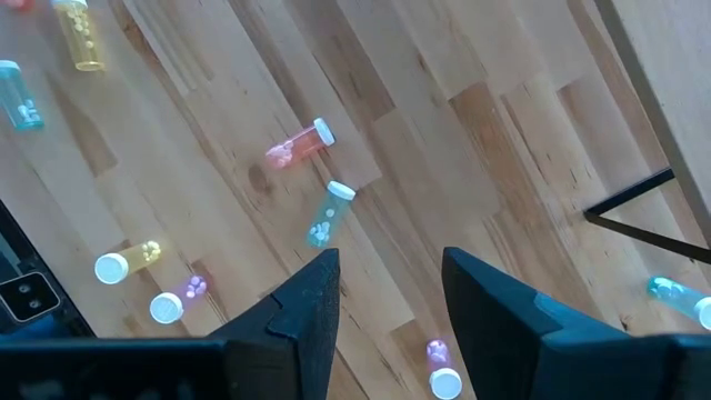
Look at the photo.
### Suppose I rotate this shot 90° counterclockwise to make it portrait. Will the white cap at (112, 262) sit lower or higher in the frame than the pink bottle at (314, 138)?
lower

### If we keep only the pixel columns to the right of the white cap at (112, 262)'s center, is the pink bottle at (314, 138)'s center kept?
yes

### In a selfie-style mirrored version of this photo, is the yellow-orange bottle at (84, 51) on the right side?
yes

